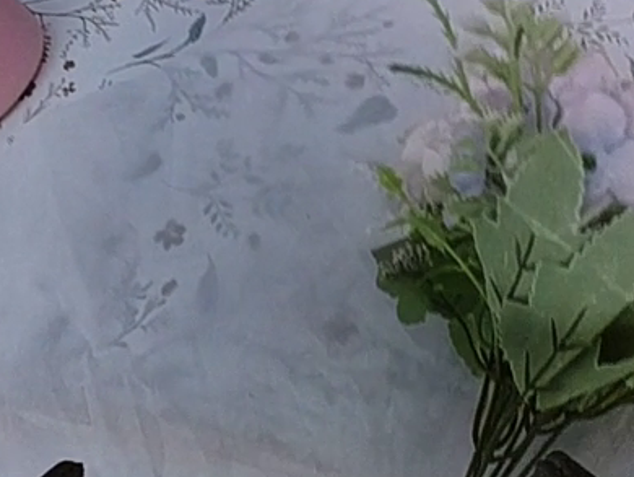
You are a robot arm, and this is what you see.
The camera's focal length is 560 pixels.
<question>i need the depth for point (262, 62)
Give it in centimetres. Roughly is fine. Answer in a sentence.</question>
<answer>The camera depth at point (262, 62) is 32cm.</answer>
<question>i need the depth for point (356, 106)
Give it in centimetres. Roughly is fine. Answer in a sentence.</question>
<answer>The camera depth at point (356, 106) is 29cm.</answer>
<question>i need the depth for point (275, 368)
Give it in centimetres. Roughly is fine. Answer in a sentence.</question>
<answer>The camera depth at point (275, 368) is 24cm.</answer>
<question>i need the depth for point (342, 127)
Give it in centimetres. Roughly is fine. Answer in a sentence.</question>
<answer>The camera depth at point (342, 127) is 29cm.</answer>
